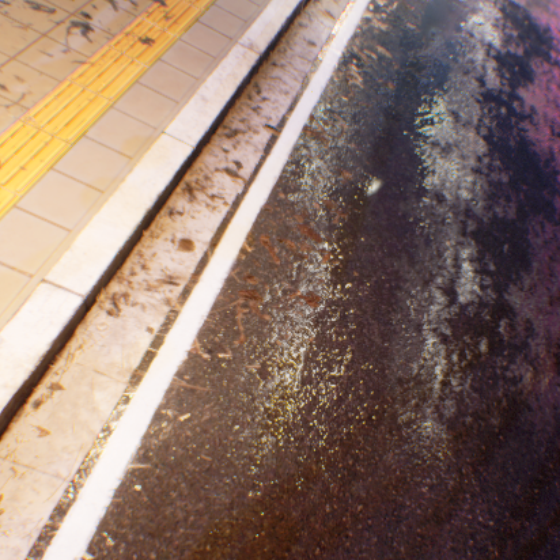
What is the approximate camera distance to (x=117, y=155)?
301 centimetres

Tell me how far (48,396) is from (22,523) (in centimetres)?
60

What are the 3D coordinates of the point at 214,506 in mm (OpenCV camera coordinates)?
(-340, 1193, 2215)

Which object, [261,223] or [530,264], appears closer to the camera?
[261,223]

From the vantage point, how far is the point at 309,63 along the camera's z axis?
4.57 metres

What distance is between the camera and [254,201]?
11.2ft

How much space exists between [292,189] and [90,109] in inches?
58.8

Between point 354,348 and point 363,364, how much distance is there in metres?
0.13

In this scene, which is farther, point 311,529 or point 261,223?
point 261,223

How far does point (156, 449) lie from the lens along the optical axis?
7.55 feet

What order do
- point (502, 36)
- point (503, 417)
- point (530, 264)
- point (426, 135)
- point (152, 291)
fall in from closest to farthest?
point (152, 291), point (503, 417), point (530, 264), point (426, 135), point (502, 36)

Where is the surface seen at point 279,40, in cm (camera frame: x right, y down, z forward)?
(2, -230, 448)

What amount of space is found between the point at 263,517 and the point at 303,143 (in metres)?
2.99

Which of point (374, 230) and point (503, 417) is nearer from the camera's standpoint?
point (503, 417)

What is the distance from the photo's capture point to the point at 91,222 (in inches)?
106

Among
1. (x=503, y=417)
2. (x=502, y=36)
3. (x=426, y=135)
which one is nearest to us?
(x=503, y=417)

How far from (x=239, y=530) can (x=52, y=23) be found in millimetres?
3687

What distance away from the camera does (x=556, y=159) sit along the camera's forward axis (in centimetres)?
507

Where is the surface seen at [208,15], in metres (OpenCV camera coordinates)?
(-0.60, -2.29, 4.12)

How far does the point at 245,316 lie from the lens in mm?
2865

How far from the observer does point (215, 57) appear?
3.84 metres

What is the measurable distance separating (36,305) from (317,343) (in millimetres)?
1624

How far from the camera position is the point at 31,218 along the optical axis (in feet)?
8.55
